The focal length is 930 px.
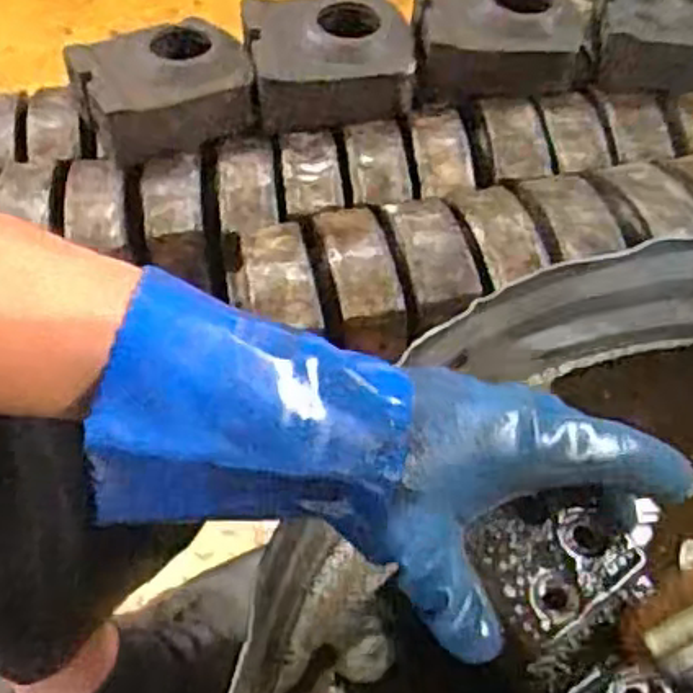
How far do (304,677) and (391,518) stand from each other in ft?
0.51

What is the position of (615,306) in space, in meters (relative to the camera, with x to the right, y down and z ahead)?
(0.170, -0.025, 0.586)

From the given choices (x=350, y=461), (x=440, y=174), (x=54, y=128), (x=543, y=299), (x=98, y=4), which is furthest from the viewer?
(x=98, y=4)

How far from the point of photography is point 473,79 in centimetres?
108.3

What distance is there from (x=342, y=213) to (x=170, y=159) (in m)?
0.22

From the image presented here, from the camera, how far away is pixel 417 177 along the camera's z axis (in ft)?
3.43

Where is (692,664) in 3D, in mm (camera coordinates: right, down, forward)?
(123, 113, 328)

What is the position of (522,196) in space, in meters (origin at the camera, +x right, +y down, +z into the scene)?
(0.184, -0.157, 0.973)

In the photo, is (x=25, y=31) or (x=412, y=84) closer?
(x=412, y=84)

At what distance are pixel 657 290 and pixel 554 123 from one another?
0.53 m

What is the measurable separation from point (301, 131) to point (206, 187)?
0.13m

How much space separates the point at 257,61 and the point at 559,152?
14.30 inches

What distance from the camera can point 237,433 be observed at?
34.7cm

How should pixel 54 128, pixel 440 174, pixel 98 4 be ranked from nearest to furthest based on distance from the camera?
pixel 440 174 < pixel 54 128 < pixel 98 4

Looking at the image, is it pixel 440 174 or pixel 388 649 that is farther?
pixel 440 174

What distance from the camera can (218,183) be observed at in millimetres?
1025

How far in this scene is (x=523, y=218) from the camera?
945 mm

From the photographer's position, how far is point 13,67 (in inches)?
65.93

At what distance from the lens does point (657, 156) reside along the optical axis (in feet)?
3.40

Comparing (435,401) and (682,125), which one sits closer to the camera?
(435,401)

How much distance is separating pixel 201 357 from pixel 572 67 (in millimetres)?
859

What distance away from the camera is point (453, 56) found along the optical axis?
106.9cm

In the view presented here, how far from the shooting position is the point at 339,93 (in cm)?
106.9
